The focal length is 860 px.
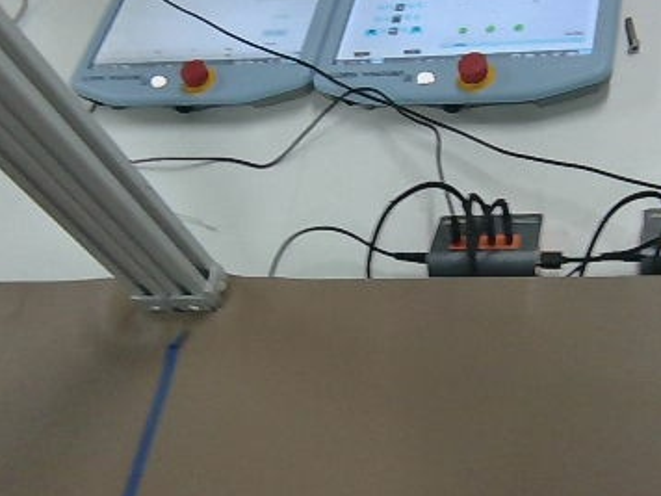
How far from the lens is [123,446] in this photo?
2.071 ft

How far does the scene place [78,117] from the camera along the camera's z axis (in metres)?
0.51

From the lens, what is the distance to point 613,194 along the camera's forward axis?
0.72 m

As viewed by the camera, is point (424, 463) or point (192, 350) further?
point (192, 350)

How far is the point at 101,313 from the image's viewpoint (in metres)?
0.70

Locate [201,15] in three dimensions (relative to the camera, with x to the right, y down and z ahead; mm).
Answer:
(-145, -263, 996)

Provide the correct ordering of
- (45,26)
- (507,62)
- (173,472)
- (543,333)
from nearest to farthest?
1. (543,333)
2. (173,472)
3. (507,62)
4. (45,26)

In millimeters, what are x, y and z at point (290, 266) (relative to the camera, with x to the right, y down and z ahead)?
(-36, 17, 798)

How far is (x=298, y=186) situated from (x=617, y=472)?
1.476ft

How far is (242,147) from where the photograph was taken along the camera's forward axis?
2.976 feet

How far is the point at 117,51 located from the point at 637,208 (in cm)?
61.5

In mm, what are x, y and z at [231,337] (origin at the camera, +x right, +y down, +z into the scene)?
(-73, 67, 650)

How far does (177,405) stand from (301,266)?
20.5 centimetres

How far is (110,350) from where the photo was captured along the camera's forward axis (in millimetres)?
681

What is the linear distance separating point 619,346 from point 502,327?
7.9cm

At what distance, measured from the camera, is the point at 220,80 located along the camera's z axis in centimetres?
92.6

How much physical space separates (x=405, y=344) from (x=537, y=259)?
0.504 feet

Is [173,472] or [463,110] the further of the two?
[463,110]

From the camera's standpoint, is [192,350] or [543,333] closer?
[543,333]

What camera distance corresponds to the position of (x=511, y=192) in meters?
0.76

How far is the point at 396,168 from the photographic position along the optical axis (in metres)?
0.82

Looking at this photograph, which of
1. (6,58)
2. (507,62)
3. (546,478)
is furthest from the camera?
(507,62)

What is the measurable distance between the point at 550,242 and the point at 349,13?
1.161 feet
